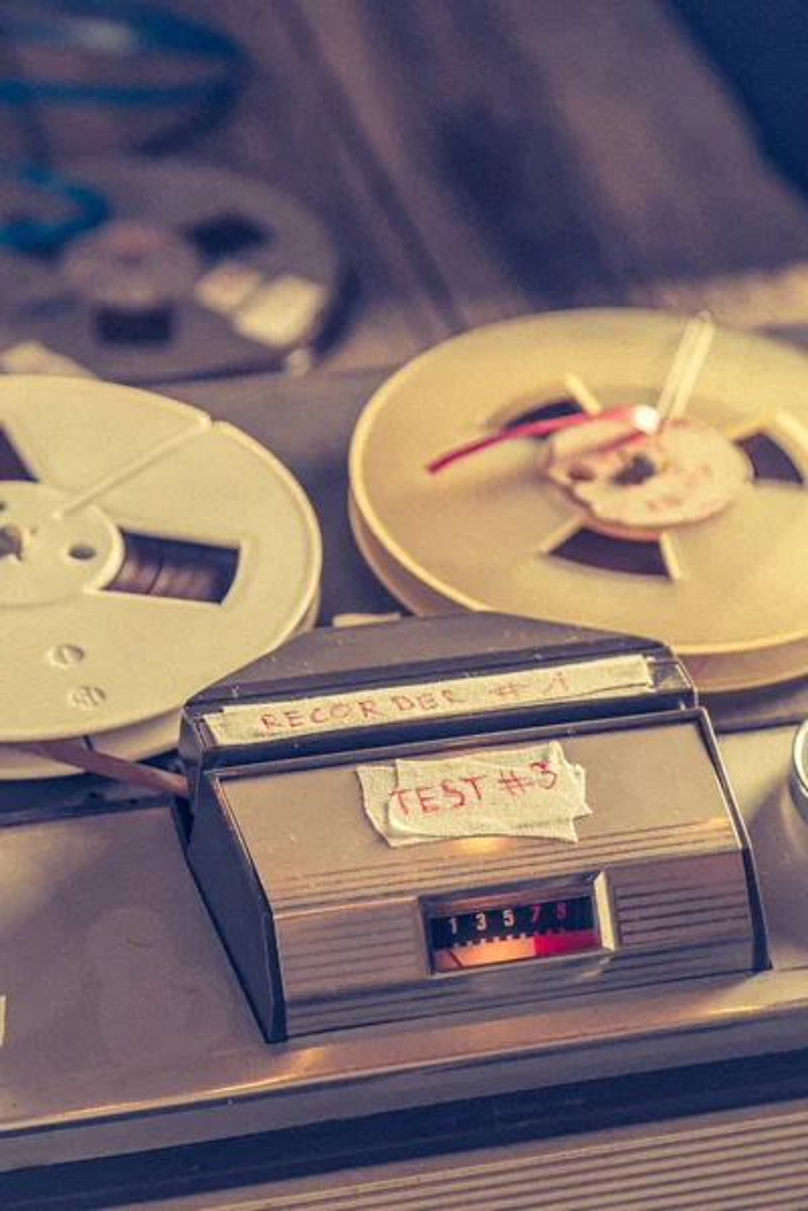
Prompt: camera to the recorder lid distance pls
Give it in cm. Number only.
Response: 64.5

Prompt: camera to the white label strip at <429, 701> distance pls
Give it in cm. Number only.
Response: 64.1

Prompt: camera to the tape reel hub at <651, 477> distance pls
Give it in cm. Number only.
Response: 73.1

